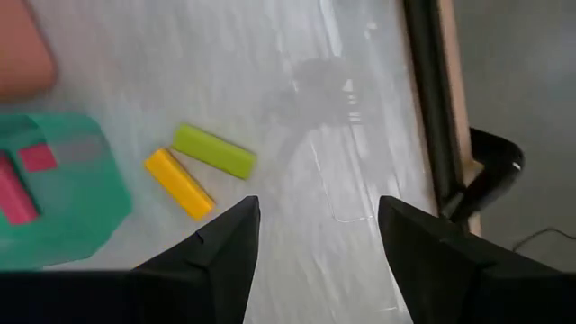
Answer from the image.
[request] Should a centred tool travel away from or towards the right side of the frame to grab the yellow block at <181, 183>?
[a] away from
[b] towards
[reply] [a] away from
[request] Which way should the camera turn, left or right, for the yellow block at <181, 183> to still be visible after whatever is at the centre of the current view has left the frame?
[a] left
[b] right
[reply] [a] left
